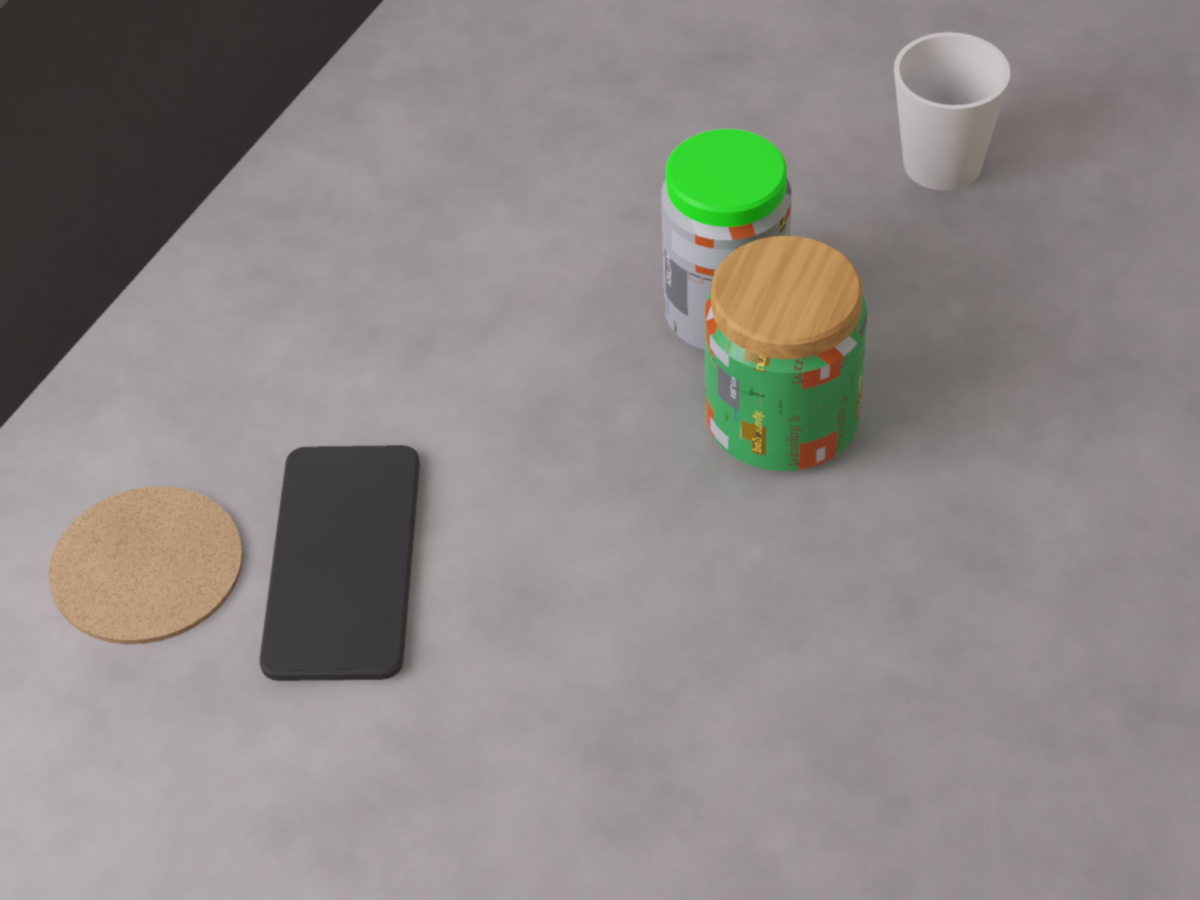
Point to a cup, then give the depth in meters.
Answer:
[941,130], 1.364 meters

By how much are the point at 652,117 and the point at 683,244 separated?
8.52 inches

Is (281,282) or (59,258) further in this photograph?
(59,258)

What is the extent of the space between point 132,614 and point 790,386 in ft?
1.206

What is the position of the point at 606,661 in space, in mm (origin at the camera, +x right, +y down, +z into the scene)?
(3, 109, 1196)

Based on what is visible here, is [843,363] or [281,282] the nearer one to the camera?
[843,363]

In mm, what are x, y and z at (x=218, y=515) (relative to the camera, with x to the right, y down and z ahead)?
(-209, 36, 1264)

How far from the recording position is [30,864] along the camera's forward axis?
1.132 metres

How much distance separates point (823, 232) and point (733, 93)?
0.449ft

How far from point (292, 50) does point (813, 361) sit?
0.612 metres

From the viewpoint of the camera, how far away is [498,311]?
136.0cm

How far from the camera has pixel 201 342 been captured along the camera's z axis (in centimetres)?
135.3

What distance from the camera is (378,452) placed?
4.208 ft

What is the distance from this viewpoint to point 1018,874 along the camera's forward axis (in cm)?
110.7

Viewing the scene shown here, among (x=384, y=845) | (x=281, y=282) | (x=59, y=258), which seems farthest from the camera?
(x=59, y=258)

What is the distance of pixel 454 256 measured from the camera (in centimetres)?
139.0

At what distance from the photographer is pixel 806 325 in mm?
1198

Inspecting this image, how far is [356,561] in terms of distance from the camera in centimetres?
123.4
